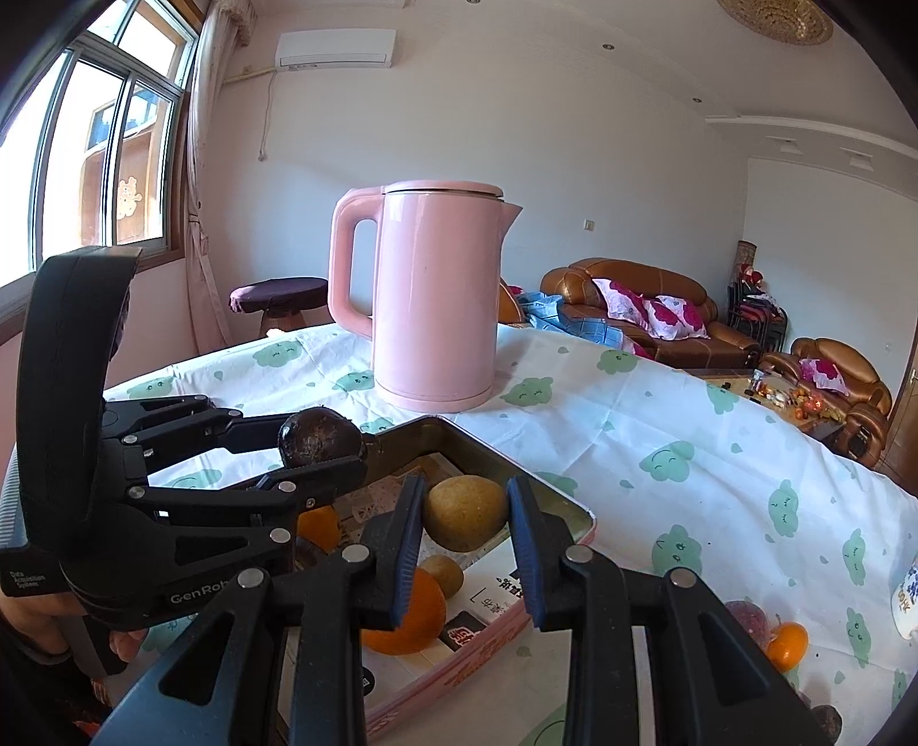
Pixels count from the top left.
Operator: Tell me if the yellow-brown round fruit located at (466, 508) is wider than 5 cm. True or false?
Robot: false
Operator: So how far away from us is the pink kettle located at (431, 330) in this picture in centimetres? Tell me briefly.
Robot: 33.4 cm from the camera.
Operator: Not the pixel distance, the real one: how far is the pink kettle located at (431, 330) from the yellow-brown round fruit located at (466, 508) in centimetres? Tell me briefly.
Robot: I get 25.2 cm.
